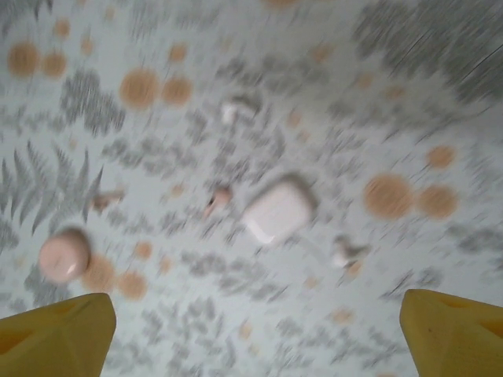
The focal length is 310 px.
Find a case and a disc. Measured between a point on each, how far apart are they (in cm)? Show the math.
Case: at (277, 210), depth ~ 26.2 cm
Disc: at (63, 255), depth ~ 30.6 cm
Gap across the image ~ 21.7 cm
Depth gap = 30.6 - 26.2 = 4.4 cm
Distance = sqrt(gap across the image**2 + depth gap**2) = sqrt(21.7**2 + 4.4**2) = 22.1 cm
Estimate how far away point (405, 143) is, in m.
0.264
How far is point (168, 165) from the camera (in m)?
0.302
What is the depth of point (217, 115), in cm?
29.5
